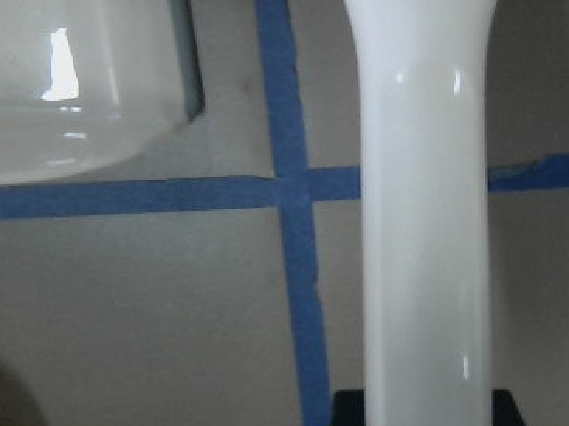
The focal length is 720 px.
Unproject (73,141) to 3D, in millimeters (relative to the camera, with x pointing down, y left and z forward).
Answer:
(-20, 59, 210)

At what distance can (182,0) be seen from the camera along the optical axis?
0.625 feet

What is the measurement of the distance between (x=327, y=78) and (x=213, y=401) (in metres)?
0.110

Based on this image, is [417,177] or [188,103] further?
[188,103]

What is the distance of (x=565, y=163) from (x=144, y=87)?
0.385 feet

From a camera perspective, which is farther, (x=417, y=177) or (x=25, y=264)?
(x=25, y=264)

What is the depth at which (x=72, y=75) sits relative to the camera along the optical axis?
20.2 centimetres

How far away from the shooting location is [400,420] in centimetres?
12.4

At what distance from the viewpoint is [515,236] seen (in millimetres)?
200

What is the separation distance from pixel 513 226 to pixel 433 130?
0.304 feet

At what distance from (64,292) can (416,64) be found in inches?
5.89

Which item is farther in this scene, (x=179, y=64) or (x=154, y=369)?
(x=154, y=369)

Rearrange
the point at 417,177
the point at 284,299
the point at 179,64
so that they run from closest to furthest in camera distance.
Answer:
the point at 417,177, the point at 179,64, the point at 284,299

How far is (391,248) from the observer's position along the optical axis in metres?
0.122

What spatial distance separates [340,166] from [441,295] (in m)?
0.085

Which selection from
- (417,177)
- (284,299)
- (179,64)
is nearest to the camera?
(417,177)

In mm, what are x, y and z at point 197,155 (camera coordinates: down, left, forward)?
(-16, 24, 206)

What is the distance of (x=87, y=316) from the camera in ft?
0.755

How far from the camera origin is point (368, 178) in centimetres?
12.5

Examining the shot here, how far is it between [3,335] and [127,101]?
8.8 centimetres

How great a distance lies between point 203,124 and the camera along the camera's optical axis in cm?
20.2

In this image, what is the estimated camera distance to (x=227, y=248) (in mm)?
215

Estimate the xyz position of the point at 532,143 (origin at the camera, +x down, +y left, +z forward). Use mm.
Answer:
(-19, -68, 190)
